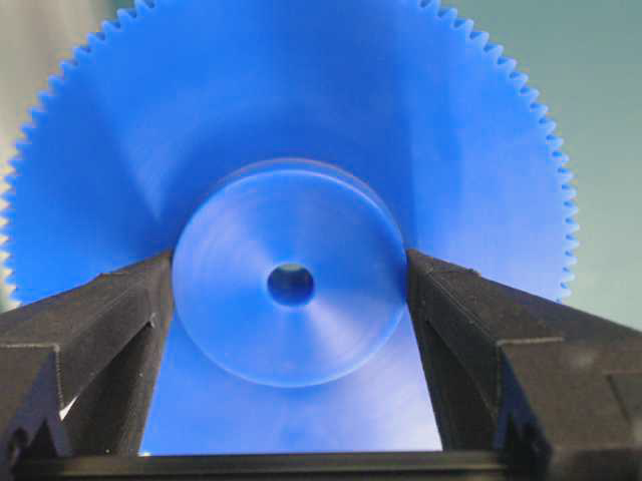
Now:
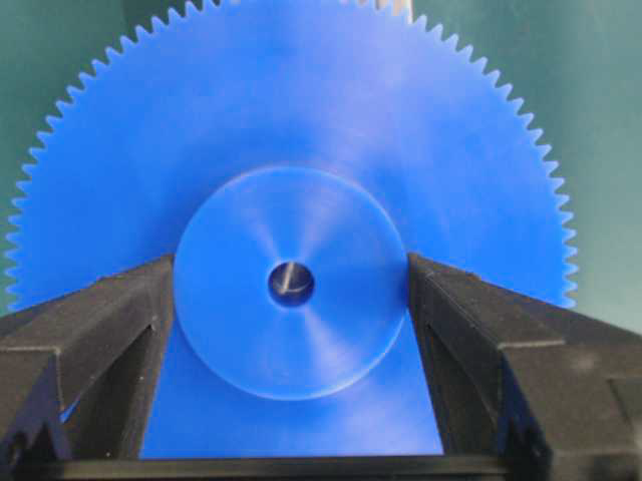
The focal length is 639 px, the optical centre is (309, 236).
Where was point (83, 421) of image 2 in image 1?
on the gripper
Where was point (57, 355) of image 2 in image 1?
on the gripper
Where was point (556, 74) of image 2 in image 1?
out of view
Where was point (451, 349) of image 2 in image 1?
on the gripper
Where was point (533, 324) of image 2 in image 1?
on the gripper
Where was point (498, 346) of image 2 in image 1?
on the gripper
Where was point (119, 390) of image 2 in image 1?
on the gripper
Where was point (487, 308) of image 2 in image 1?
on the gripper
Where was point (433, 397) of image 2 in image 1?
on the gripper
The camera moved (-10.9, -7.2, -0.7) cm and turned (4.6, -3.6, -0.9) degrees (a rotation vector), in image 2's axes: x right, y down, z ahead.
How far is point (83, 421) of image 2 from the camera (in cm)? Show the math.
In image 1: it moves with the camera, so can't triangulate
Estimated depth ≈ 12.8 cm
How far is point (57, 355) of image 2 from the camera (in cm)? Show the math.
In image 1: it moves with the camera, so can't triangulate
Estimated depth ≈ 10.1 cm
